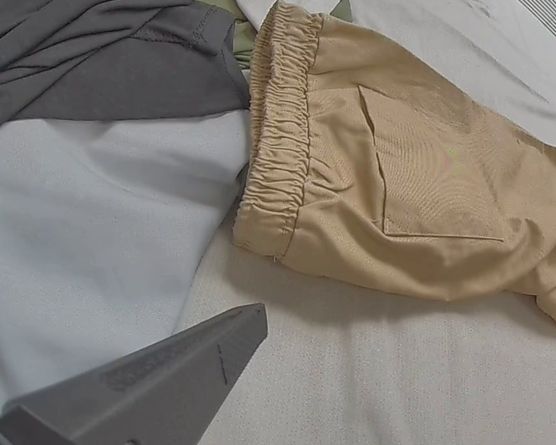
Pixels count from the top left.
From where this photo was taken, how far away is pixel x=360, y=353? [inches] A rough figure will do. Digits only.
8
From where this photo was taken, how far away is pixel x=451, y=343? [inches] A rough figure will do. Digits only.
9
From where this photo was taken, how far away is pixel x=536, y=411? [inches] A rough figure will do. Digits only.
9
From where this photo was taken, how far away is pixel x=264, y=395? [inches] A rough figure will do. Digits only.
7
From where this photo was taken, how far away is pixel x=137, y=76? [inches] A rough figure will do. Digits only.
7
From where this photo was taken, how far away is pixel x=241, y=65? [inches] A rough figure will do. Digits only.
10
